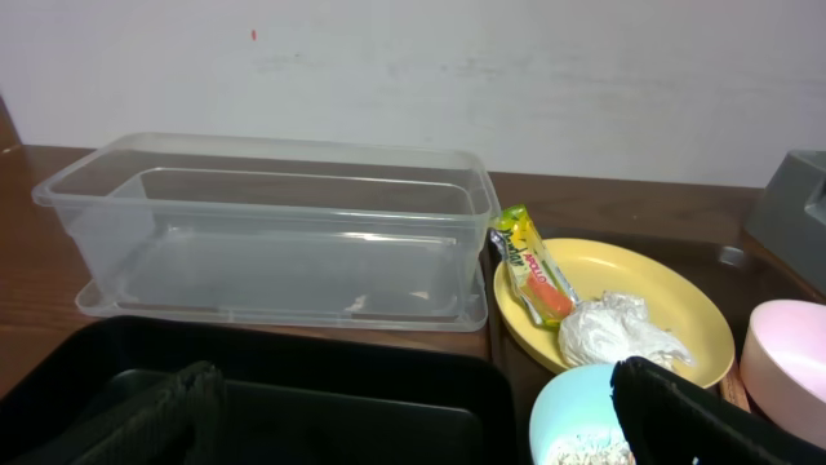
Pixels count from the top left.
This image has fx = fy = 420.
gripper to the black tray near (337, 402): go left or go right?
Left.
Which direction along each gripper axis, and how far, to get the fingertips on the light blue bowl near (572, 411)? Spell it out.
Ten centimetres right, fifteen centimetres down, twelve centimetres forward.
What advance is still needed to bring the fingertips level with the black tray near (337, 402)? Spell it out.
Thirteen centimetres.
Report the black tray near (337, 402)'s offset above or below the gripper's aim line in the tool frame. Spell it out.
Fifteen centimetres down.
